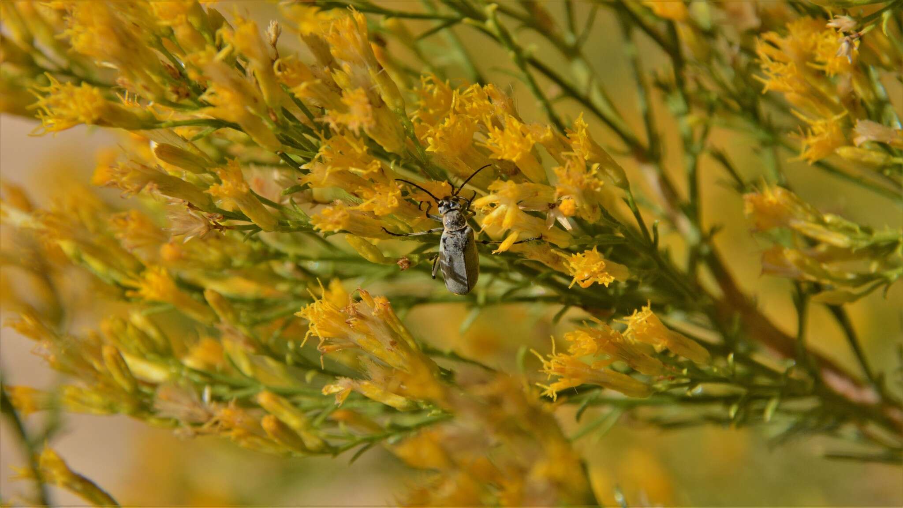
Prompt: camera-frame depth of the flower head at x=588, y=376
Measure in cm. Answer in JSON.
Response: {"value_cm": 9.1}

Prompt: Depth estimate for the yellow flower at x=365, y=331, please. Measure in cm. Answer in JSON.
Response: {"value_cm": 8.8}

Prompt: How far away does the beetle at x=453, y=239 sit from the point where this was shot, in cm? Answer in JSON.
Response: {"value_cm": 9.3}

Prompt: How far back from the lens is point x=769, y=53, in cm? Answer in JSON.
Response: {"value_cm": 9.8}

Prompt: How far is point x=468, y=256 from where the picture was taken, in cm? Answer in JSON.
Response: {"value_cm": 9.2}

